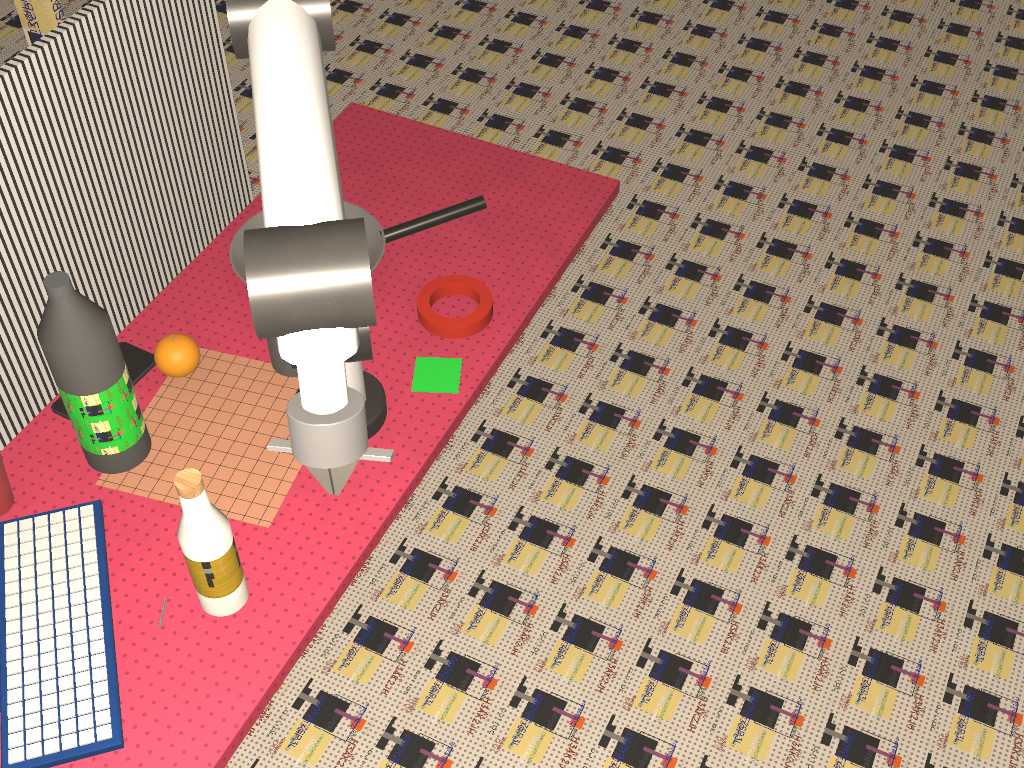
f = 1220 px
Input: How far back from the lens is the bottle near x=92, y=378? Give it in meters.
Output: 1.51
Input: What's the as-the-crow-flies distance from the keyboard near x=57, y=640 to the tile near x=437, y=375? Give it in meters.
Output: 0.62
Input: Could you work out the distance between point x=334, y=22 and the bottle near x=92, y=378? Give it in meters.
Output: 2.70
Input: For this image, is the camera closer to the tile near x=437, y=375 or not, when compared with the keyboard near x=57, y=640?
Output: No.
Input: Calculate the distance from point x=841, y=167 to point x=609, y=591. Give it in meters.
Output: 1.57
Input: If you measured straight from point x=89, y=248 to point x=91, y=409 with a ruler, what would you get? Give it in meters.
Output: 0.69
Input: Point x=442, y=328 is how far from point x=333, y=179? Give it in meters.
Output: 0.69
